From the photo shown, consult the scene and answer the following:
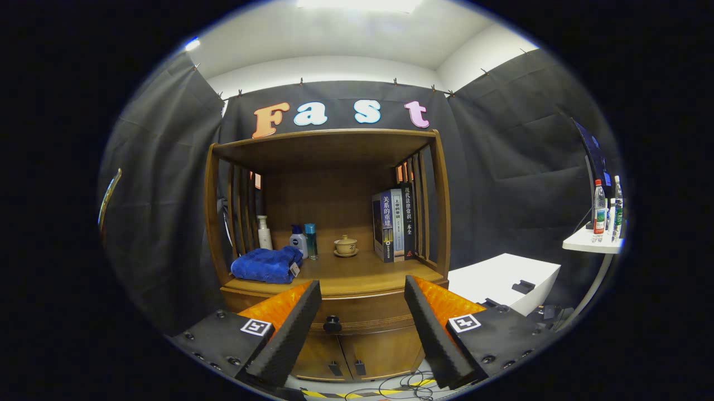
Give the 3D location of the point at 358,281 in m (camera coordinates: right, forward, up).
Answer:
(-0.009, 0.420, -0.210)

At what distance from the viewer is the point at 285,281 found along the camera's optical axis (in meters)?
0.383

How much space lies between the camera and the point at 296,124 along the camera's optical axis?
3.664ft

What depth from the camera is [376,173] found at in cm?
75.8

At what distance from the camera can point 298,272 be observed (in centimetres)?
47.3

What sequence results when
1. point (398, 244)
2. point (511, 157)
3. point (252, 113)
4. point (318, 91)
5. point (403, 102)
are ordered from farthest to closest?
point (403, 102) → point (318, 91) → point (252, 113) → point (511, 157) → point (398, 244)

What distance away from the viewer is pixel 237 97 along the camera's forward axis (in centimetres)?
100.6

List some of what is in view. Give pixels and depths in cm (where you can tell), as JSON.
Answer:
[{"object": "white box", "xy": [501, 281], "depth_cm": 47.5}, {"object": "wooden cabinet", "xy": [329, 223], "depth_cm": 72.8}, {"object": "saucer", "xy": [346, 254], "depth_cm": 63.5}, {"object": "bench", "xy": [362, 275], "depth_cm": 45.5}, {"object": "white pump bottle", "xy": [264, 233], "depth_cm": 58.6}, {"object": "white table", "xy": [587, 244]}]

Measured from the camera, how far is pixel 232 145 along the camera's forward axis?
1.160ft

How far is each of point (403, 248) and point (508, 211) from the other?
38.12 inches

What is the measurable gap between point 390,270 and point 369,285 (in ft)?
0.340

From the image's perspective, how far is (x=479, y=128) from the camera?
115.6 centimetres

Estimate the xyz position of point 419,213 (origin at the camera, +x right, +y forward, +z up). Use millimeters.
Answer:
(173, 536, -18)

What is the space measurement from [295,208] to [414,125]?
48.20 inches

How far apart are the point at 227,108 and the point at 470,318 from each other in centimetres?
179.0

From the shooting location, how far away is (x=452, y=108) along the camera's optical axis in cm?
137.6

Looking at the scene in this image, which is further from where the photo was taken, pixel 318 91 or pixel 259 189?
pixel 318 91

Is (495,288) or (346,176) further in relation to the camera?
(346,176)
